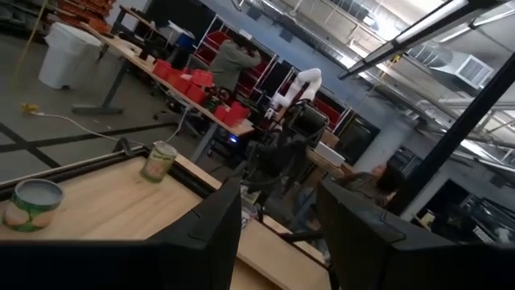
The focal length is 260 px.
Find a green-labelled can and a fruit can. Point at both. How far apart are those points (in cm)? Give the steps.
Green-labelled can: at (38, 194), depth: about 42.4 cm
Fruit can: at (159, 160), depth: about 73.3 cm
Gap across the image: about 9.2 cm
Depth gap = 73.3 - 42.4 = 30.9 cm
Distance = sqrt(gap across the image^2 + depth gap^2) = sqrt(9.2^2 + 30.9^2) = 32.2 cm
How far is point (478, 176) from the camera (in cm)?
463.8
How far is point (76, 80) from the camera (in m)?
2.97
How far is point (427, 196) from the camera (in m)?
4.81
